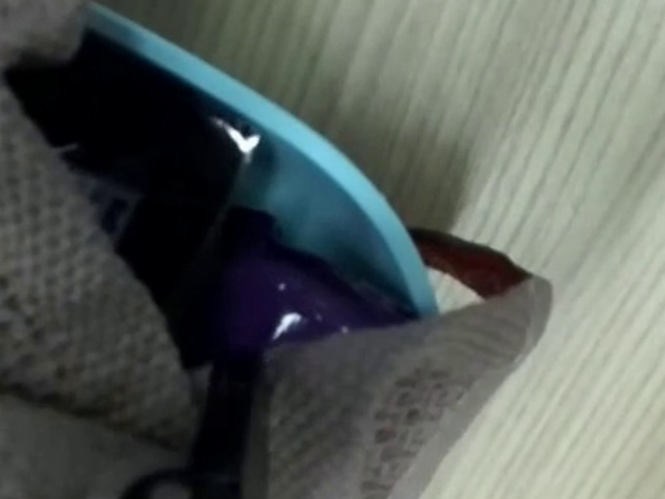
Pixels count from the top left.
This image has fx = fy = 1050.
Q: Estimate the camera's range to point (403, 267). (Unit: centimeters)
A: Roughly 17.4 centimeters.
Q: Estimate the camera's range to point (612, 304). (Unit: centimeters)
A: Roughly 21.8 centimeters.
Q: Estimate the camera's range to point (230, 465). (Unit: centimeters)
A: Roughly 12.2 centimeters.
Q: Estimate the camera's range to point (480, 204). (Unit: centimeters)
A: Roughly 20.5 centimeters.
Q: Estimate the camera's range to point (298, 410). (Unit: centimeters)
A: Roughly 16.3 centimeters.
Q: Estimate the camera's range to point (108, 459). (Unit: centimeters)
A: Roughly 15.8 centimeters.
